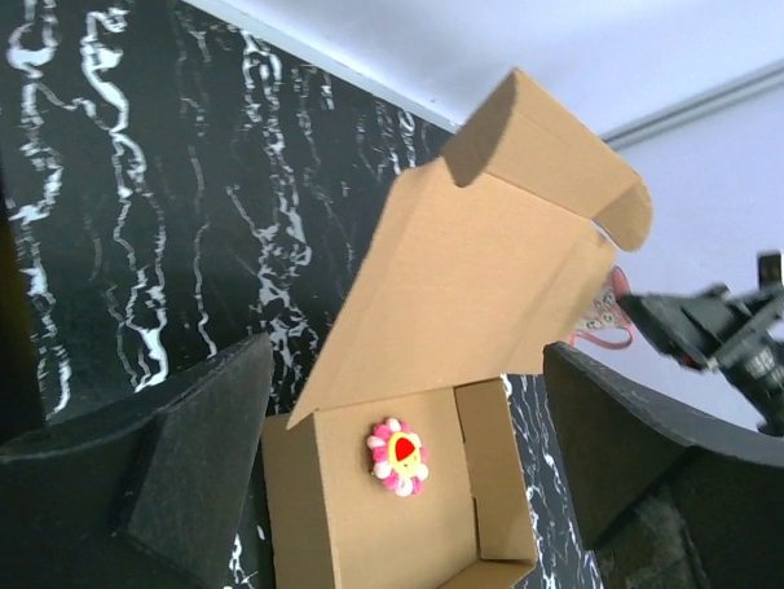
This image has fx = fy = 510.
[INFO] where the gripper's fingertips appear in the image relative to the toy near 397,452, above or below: above
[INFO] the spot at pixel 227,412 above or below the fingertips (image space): below
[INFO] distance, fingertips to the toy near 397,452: 31.3 centimeters
